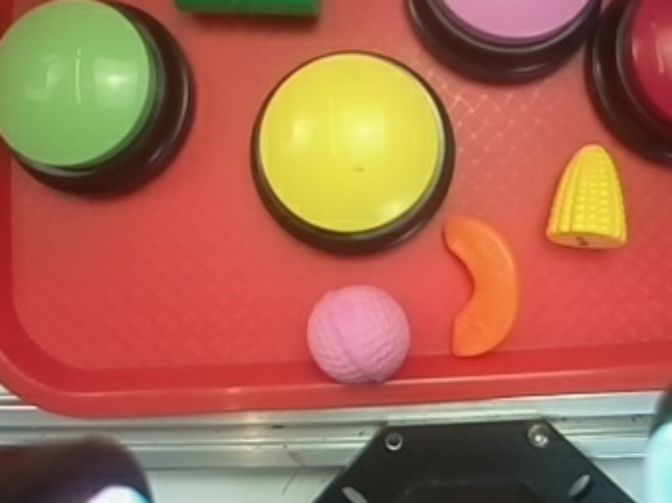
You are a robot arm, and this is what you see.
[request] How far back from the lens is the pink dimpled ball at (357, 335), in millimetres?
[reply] 259 mm, roughly.
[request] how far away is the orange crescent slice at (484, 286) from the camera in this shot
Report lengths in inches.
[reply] 10.7 in from the camera.
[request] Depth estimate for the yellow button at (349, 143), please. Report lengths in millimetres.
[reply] I'd say 262 mm.
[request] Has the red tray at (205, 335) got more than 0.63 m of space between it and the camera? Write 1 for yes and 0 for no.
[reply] 0
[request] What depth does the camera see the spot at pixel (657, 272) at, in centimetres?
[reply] The spot at pixel (657, 272) sits about 27.6 cm away.
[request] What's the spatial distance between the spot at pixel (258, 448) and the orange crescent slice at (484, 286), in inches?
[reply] Estimated: 4.9 in.
